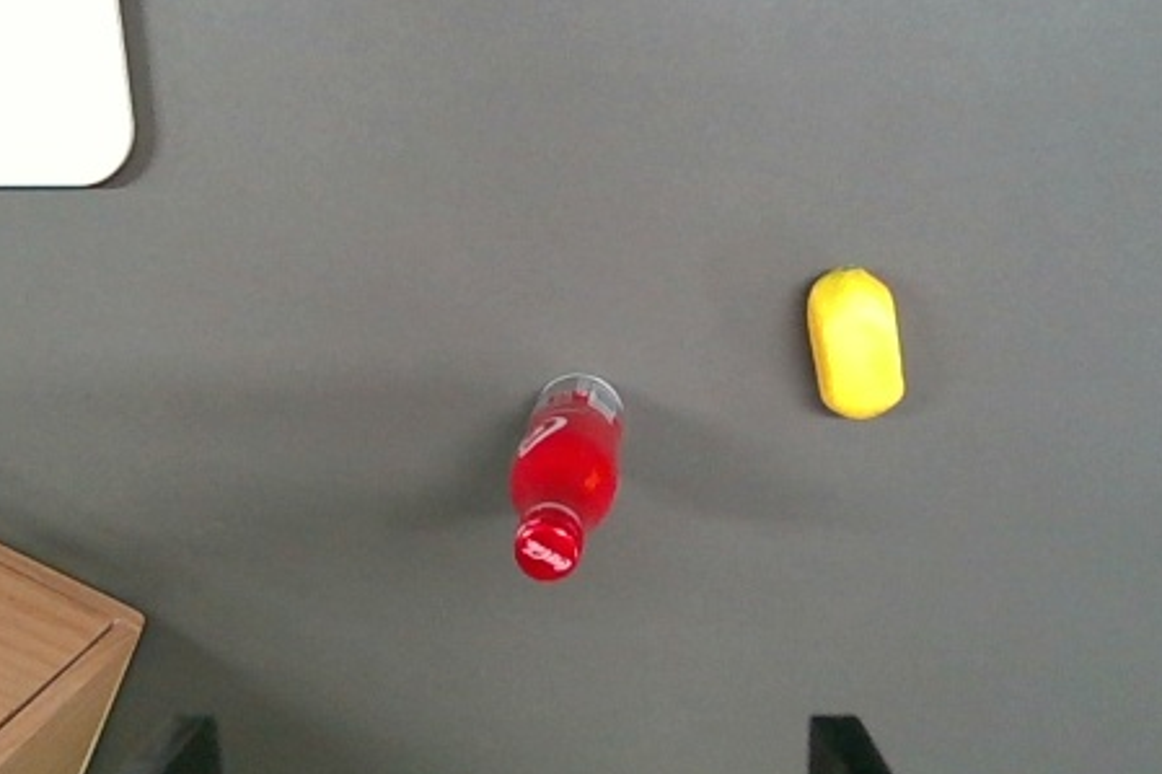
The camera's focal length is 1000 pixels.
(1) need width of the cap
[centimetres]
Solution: about 3 cm
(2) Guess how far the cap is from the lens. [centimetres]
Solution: about 41 cm
